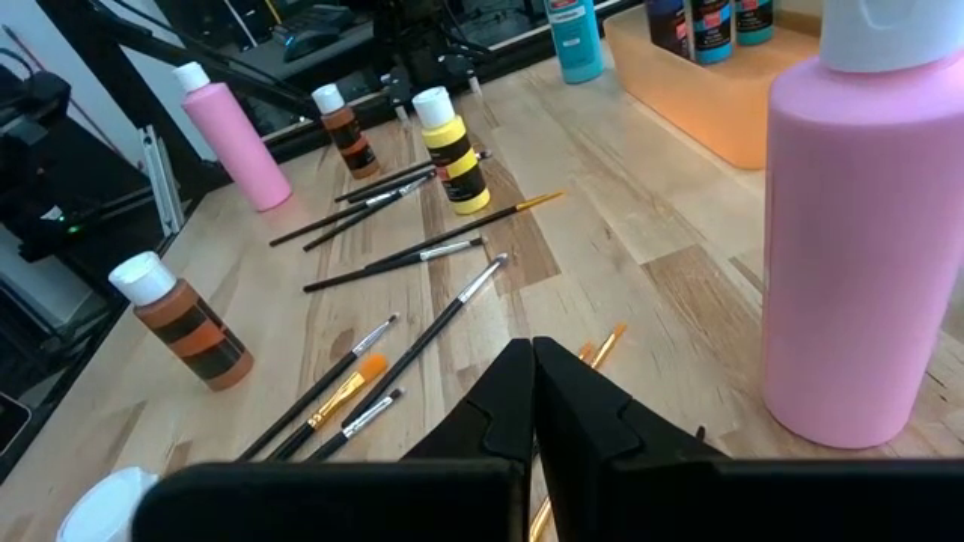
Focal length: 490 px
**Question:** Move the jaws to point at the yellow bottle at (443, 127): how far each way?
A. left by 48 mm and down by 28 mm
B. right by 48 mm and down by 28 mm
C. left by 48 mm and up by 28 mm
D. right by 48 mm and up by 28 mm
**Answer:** C

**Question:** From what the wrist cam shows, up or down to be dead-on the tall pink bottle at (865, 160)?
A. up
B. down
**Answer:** A

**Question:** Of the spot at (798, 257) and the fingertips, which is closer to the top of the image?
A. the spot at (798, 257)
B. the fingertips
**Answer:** A

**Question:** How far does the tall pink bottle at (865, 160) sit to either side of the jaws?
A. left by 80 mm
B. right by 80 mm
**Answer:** B

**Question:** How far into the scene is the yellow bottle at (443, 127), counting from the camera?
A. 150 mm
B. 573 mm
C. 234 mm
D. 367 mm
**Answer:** D

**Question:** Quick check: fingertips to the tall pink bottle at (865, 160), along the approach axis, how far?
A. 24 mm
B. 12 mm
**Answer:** A

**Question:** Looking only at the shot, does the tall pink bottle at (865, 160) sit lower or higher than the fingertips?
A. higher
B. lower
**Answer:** A

